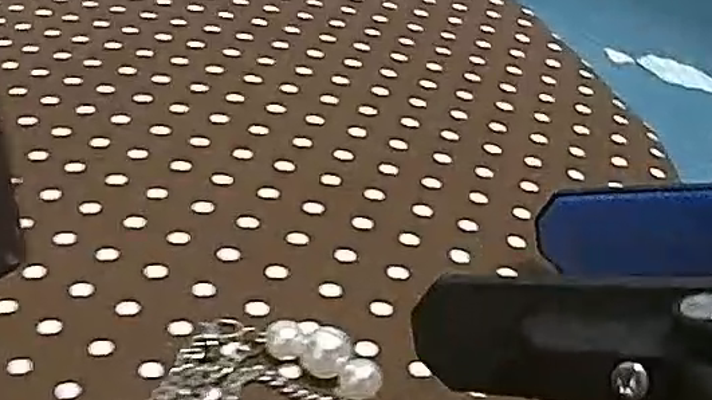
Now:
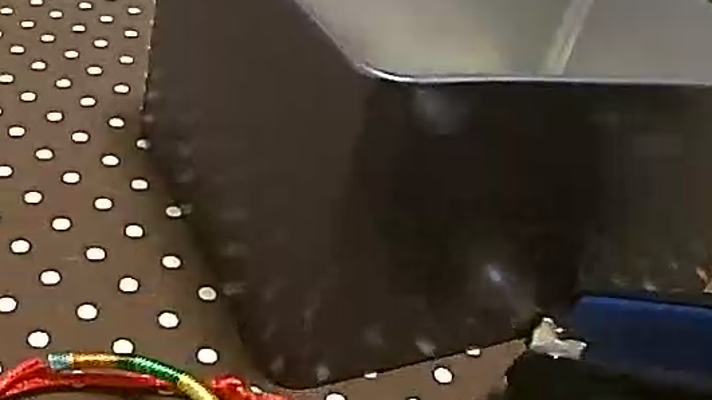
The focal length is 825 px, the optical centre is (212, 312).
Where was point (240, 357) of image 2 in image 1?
out of view
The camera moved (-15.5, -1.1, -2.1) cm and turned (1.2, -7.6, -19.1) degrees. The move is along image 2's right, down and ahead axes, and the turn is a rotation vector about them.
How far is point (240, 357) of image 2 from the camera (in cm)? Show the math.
In image 1: out of view, so can't triangulate
Depth ≈ 16.2 cm
